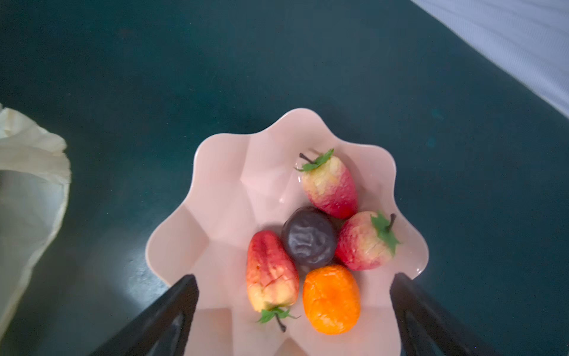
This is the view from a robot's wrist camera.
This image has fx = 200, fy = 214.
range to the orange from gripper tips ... 128 millimetres
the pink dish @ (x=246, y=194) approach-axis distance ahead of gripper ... 142 millimetres
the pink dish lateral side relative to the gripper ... left
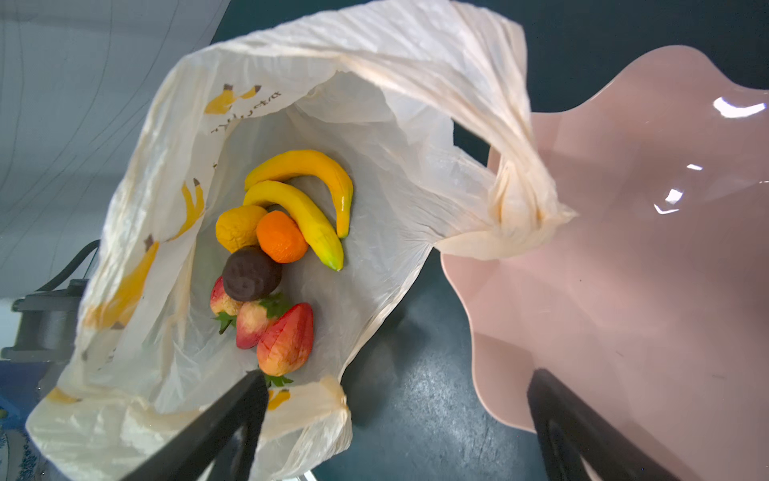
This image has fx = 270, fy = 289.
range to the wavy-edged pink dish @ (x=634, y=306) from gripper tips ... 206 millimetres
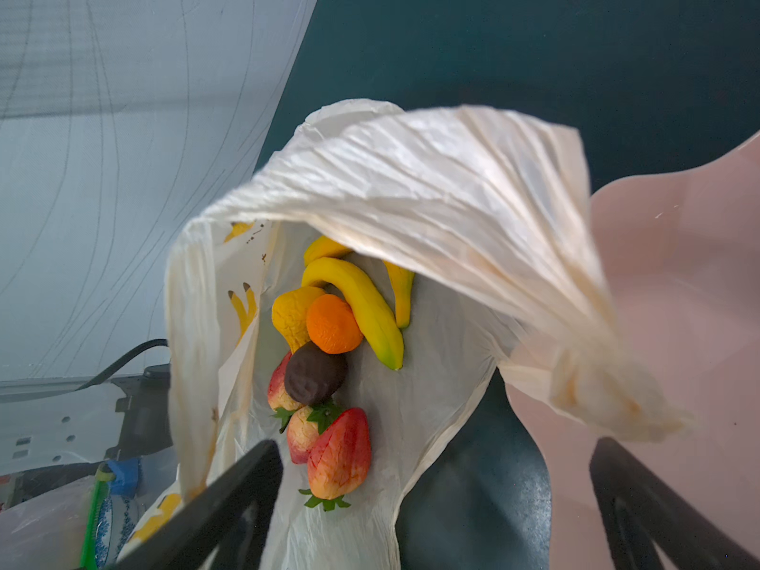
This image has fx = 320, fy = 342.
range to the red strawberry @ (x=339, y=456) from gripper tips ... 206 millimetres
